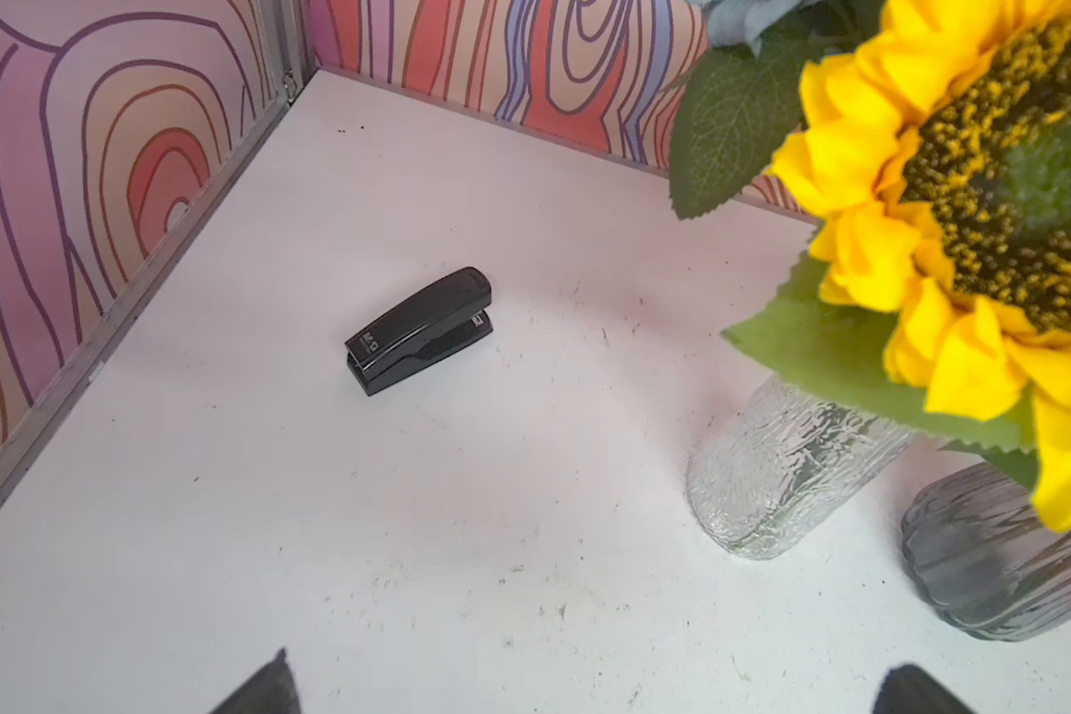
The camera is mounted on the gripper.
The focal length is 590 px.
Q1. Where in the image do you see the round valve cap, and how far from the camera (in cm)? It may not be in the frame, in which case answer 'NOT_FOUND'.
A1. NOT_FOUND

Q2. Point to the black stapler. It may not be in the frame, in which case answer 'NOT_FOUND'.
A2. <422, 330>

